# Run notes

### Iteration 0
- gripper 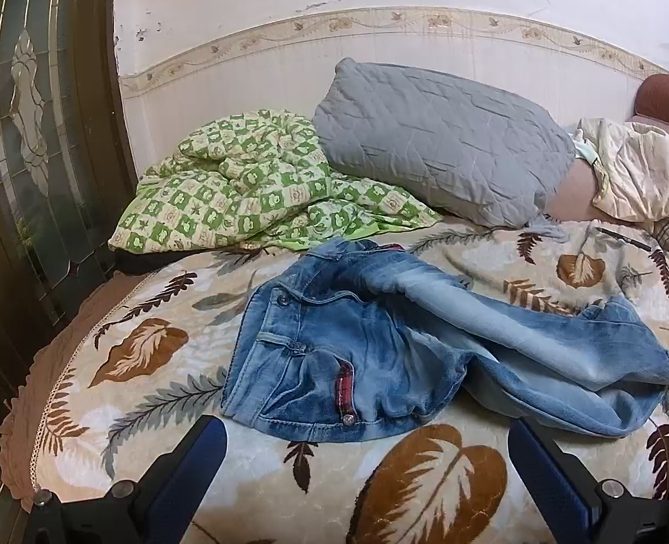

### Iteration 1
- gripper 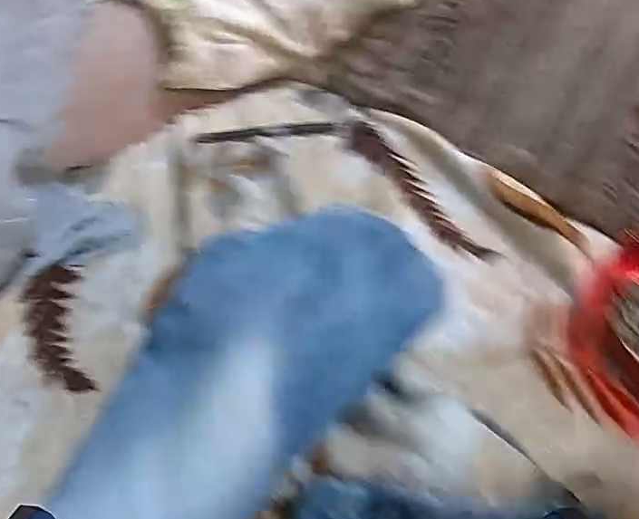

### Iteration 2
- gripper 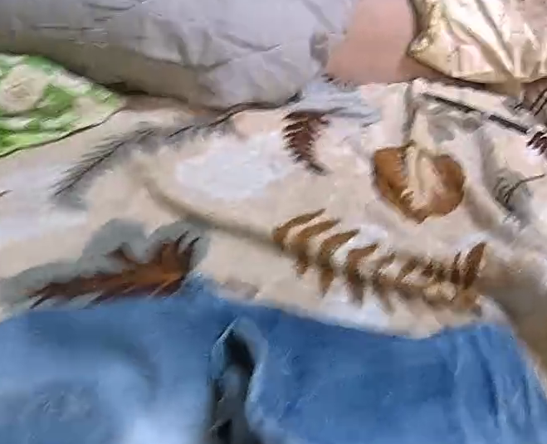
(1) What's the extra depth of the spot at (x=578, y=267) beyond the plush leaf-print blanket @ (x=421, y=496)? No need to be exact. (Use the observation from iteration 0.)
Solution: Approx. 10 inches.
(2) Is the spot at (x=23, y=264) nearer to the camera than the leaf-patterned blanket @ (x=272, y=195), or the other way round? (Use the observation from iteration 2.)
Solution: The spot at (x=23, y=264).
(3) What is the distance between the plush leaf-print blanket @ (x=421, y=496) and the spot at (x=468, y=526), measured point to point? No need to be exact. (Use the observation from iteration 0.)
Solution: Approx. 2 inches.
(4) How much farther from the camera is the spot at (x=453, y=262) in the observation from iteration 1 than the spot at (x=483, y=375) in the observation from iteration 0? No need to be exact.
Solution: 8 inches.
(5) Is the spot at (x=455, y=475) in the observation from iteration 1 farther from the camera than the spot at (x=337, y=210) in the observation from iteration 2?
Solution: No.
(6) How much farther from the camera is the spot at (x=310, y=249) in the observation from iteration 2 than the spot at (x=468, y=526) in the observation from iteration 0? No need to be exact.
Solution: 7 inches.
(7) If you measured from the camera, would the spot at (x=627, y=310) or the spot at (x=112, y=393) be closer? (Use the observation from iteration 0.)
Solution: The spot at (x=627, y=310).
